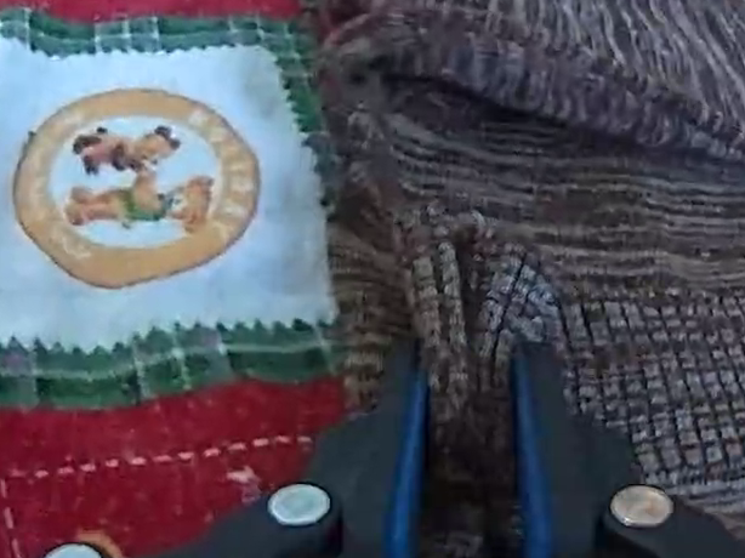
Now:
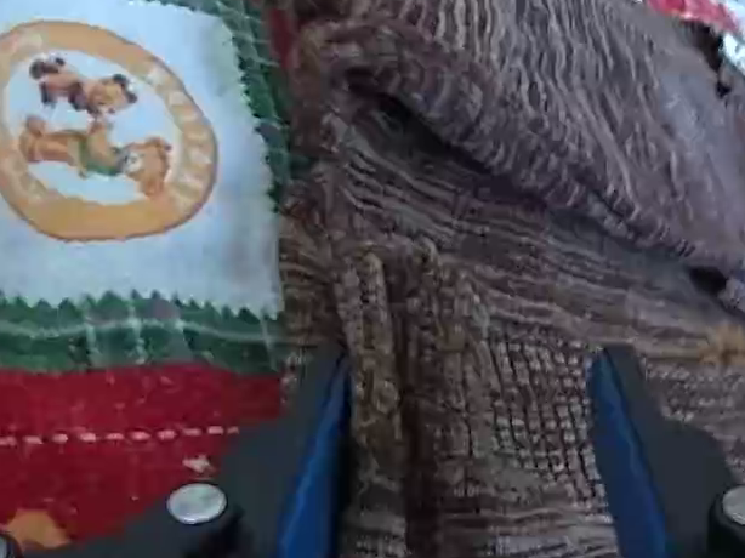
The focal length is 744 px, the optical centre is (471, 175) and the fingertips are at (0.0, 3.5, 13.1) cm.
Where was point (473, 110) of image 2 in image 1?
[517, 69]
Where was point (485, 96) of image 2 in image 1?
[529, 51]
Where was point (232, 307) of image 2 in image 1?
[284, 320]
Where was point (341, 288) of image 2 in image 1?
[413, 277]
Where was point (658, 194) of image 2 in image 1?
out of view
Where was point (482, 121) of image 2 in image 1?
[532, 78]
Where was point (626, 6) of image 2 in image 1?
out of view
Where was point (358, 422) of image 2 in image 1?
[436, 416]
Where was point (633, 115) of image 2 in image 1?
out of view
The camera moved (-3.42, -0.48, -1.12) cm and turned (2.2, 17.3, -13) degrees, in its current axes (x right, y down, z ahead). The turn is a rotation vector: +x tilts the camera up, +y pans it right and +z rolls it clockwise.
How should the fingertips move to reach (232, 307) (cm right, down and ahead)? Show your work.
In image 1: (284, 320)
Lens distortion: small
Without the rotation = (284, 320) rotated by (-2.2, -17.3, 13) degrees = (-22, 292)
Disparity in x = -22 − 232 = -254 px
Pixels from centre = -22 − 471 = -493 px
Depth = (focal length × move right − pixels from centre × move ahead) ÷ disparity = (744 × (-3.42) − (-493) × (-1.12)) ÷ (-254) = (-2544.48 − 552.16) ÷ (-254) = -3096.64 ÷ (-254) = 12.2 cm
Right of the camera ≈ -4.1 cm
Down from the camera ≈ 2.3 cm
Offset = (right, down, depth) − fingertips = (-4.1, 2.3, 12.2) − (0.0, 3.5, 13.1) = (-4.1, -1.2, -0.9) cm
Between the fingers? maybe
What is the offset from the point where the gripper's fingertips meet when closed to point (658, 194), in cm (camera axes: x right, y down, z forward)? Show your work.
In image 1: out of view, so can't triangulate
Estimated depth ≈ 25.1 cm
Right of the camera ≈ 6.5 cm
Down from the camera ≈ 0.7 cm
Offset = (right, down, depth) − fingertips = (6.5, 0.7, 25.1) − (0.0, 3.5, 13.1) = (6.5, -2.8, 12.0) cm
Between the fingers? no
